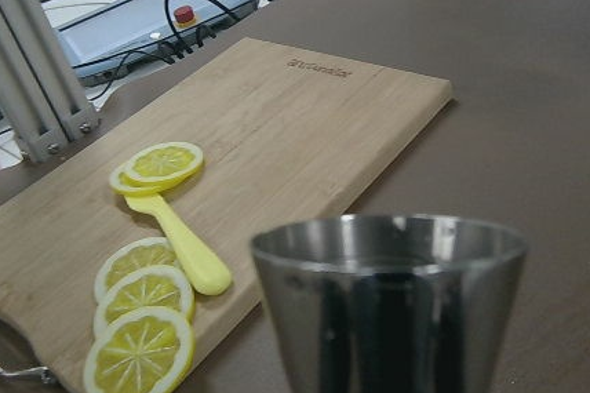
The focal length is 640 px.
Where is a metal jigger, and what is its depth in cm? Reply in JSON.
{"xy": [388, 308], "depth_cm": 9.1}
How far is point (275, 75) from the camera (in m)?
0.570
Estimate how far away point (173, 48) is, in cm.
89.6
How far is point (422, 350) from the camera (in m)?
0.093
